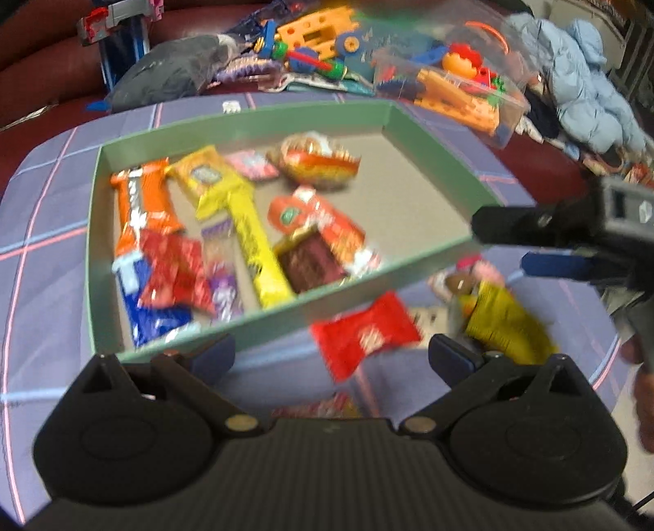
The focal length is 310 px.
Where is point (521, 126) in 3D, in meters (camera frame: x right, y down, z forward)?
(0.613, -0.432, 0.757)

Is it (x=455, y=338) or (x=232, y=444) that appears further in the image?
(x=455, y=338)

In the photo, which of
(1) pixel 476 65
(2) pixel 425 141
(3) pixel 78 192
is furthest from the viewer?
(1) pixel 476 65

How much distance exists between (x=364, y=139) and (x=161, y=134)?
26.7 cm

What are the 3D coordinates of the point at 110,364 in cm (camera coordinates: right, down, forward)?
(-7.1, 3.3, 7.5)

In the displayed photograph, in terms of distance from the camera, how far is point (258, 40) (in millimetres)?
552

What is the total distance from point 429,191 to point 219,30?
0.731 metres

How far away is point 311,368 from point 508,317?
0.161 m

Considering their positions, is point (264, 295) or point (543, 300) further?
point (543, 300)

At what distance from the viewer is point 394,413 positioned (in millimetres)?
197

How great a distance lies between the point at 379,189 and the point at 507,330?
0.211 meters

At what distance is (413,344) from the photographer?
0.211 m

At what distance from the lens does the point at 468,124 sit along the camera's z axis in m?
0.614

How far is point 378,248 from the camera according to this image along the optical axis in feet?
0.940

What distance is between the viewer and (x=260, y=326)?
0.590 feet

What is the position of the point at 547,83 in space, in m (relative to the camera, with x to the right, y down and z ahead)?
(0.719, -0.588, 0.680)

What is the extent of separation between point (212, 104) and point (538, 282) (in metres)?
0.527

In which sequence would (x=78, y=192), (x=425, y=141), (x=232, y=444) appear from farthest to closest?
(x=425, y=141)
(x=78, y=192)
(x=232, y=444)

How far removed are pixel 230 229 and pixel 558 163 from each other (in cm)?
97.4

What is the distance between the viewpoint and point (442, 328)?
0.218 m

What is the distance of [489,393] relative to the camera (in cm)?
6.9

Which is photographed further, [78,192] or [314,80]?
[314,80]

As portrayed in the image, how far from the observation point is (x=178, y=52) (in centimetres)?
41.1
